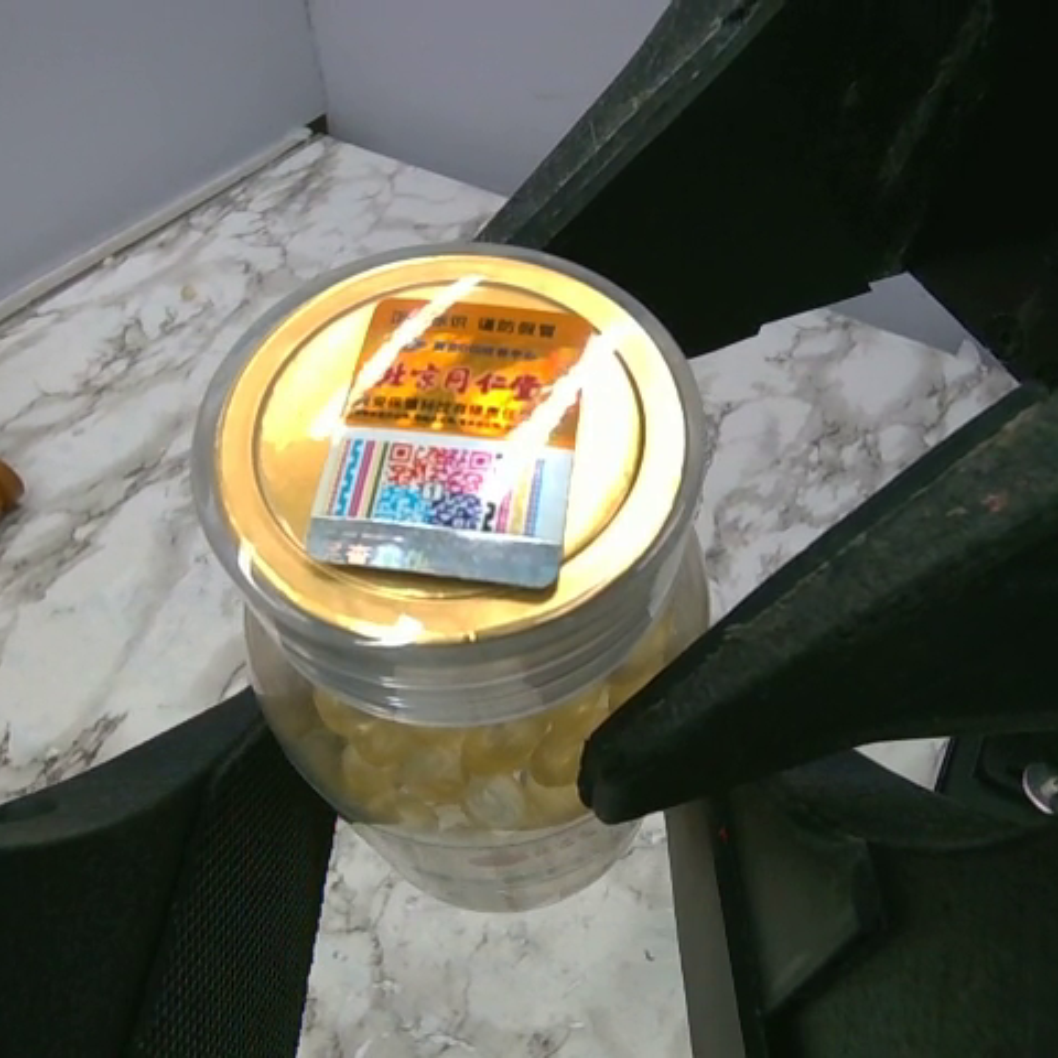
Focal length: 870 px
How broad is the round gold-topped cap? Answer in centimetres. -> ~3.5 cm.
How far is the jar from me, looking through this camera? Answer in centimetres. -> ~5.5 cm.
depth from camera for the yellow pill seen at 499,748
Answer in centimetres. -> ~7.9 cm.
